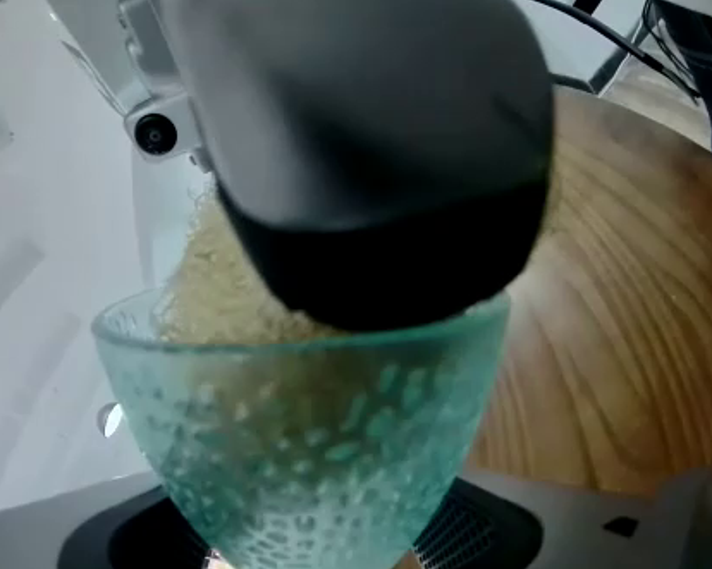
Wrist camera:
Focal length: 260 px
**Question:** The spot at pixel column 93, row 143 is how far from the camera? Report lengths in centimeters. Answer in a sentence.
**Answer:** Along the camera's viewing axis, the spot at pixel column 93, row 143 is 120.0 centimeters out.

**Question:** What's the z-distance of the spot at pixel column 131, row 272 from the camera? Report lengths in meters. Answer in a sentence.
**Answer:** Measured from the camera, the spot at pixel column 131, row 272 is 2.130 meters away.

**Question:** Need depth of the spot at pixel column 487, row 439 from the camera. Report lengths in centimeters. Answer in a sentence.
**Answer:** Measured from the camera, the spot at pixel column 487, row 439 is 22.4 centimeters away.

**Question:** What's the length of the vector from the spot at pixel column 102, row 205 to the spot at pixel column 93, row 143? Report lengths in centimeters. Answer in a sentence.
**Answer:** A string stretched from the spot at pixel column 102, row 205 to the spot at pixel column 93, row 143 would measure 56.4 centimeters.

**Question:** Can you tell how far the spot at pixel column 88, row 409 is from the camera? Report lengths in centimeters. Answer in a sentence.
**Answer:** The depth of the spot at pixel column 88, row 409 is 240.3 centimeters.

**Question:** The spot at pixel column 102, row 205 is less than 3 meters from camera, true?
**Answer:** Yes

